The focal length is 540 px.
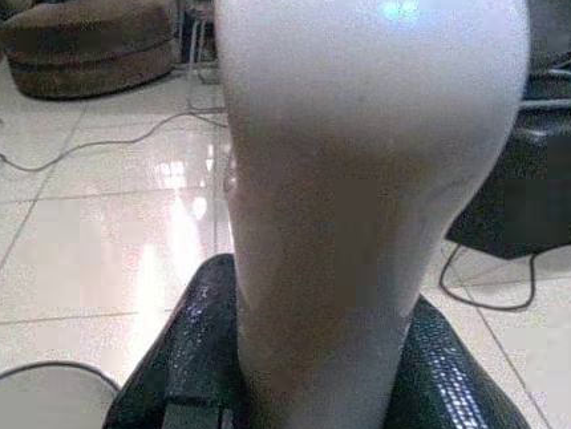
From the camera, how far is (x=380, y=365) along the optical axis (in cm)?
6.1

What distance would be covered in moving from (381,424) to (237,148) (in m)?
0.040

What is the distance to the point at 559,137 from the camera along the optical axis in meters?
1.072

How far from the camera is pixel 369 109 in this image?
0.059 m

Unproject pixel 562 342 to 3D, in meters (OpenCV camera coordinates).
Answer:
(0.498, 0.231, 0.997)

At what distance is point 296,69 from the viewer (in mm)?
59

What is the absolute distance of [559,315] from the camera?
1052 mm

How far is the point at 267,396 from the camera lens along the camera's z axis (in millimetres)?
62

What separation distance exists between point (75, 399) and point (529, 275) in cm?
91.8

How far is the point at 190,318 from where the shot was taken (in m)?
0.069

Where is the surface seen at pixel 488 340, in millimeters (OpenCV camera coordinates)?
(367, 230, 998)

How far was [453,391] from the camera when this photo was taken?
0.208 feet

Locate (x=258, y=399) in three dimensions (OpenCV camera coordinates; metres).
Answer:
(-0.003, 0.022, 0.063)

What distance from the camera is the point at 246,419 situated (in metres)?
0.062
